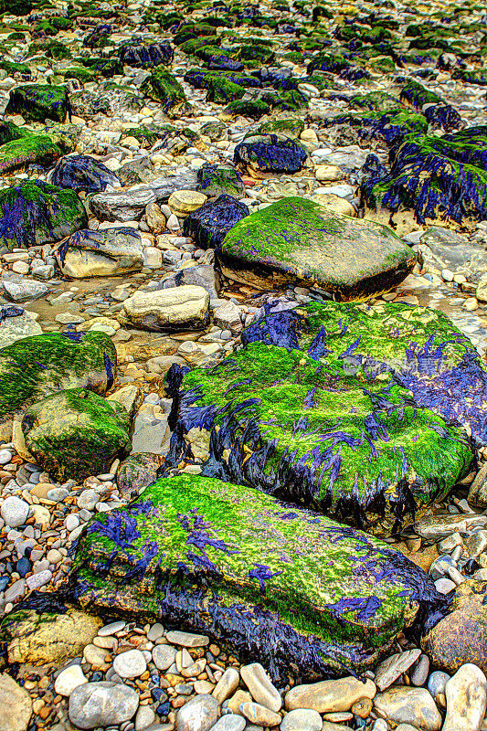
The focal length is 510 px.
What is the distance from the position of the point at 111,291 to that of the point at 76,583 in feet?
10.5

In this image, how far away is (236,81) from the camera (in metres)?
11.1

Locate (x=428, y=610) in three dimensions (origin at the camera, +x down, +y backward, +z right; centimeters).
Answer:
(103, -214, 78)

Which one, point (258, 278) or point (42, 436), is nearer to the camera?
point (42, 436)

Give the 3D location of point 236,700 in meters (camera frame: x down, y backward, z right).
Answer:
(1.25, -1.91, -0.03)

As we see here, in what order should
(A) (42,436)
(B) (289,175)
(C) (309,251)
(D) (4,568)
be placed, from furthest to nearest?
(B) (289,175), (C) (309,251), (A) (42,436), (D) (4,568)

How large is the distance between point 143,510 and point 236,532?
492 mm

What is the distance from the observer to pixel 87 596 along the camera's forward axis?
7.25ft

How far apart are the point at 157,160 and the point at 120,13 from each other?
14884 mm

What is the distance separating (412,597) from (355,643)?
32 centimetres

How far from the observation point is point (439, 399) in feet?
11.0

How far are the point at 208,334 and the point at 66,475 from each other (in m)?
1.81

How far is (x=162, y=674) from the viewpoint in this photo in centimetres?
201

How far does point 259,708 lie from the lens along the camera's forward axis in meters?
1.86

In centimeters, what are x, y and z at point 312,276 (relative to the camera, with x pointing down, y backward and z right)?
(-79, -454, 61)

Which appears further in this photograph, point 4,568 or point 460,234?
point 460,234

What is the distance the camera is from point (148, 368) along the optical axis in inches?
156

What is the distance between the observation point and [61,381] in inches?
137

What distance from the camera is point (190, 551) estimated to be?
7.45ft

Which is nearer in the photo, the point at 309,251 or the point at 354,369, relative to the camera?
the point at 354,369

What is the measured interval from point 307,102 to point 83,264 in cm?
732

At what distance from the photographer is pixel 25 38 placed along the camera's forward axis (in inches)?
598

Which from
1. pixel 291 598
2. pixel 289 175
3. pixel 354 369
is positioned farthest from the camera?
pixel 289 175
